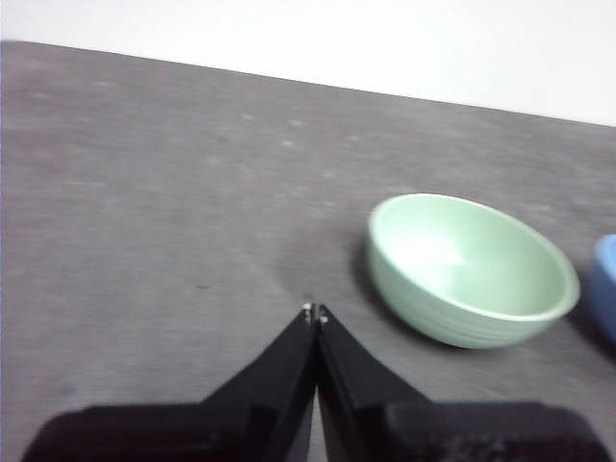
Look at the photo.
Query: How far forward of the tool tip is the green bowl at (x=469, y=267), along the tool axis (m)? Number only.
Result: 0.208
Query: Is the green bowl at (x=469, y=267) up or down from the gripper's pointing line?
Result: down
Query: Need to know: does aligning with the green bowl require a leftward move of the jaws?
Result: No
